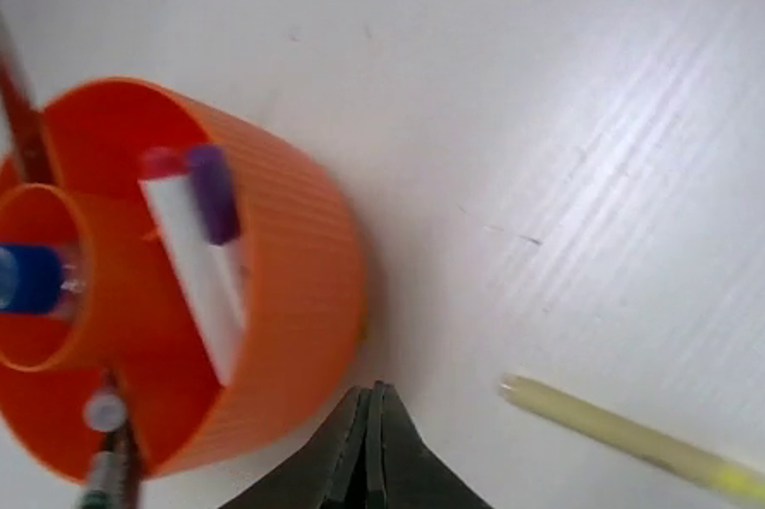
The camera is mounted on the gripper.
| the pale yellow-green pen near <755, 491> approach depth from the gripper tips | 1.8 cm |
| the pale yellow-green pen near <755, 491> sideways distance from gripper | 12.7 cm right |
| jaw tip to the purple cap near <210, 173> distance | 9.7 cm |
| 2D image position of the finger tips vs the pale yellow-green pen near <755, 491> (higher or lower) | higher |
